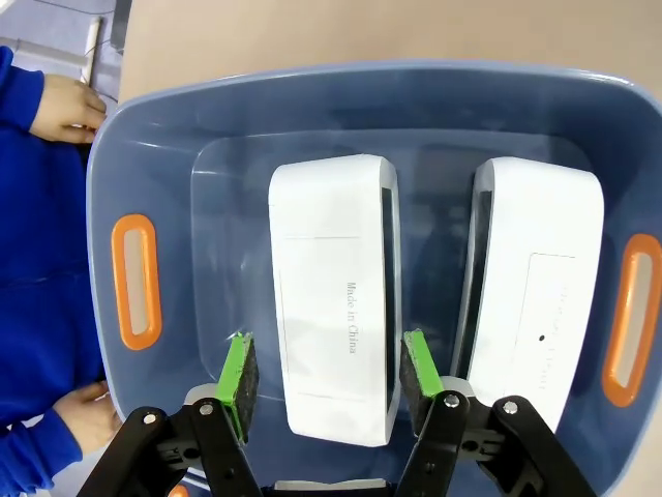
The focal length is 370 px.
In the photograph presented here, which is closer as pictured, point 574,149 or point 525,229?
point 525,229

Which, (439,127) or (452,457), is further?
(439,127)

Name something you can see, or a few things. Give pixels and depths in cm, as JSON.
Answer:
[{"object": "basket", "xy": [156, 154], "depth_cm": 20.9}]

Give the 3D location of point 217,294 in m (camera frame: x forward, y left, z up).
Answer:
(0.254, 0.085, -0.019)

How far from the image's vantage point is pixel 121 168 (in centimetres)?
18.5

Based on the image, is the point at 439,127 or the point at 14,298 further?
the point at 14,298

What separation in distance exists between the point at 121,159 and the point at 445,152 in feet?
0.612

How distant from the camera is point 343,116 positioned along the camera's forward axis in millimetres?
184

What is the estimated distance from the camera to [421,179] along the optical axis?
20.9cm

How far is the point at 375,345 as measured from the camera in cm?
16.3

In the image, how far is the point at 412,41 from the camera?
0.659ft

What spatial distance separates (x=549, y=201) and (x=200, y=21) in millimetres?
269

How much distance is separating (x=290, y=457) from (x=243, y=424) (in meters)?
0.131

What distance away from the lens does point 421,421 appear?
0.372 ft

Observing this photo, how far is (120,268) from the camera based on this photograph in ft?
0.638

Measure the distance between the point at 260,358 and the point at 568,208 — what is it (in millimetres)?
212

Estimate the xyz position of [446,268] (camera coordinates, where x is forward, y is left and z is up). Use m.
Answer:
(0.213, -0.064, -0.001)

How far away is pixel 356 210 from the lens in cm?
15.4
